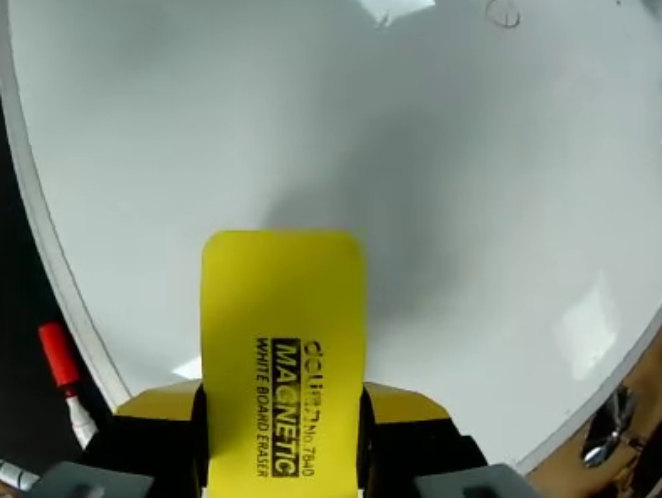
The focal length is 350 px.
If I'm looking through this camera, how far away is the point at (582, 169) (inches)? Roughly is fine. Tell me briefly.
Somewhere near 8 inches.
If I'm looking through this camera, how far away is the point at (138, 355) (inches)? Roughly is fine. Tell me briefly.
Somewhere near 6 inches.
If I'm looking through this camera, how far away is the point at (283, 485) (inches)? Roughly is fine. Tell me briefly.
Somewhere near 3 inches.
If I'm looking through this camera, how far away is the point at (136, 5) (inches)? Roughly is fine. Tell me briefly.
Somewhere near 7 inches.
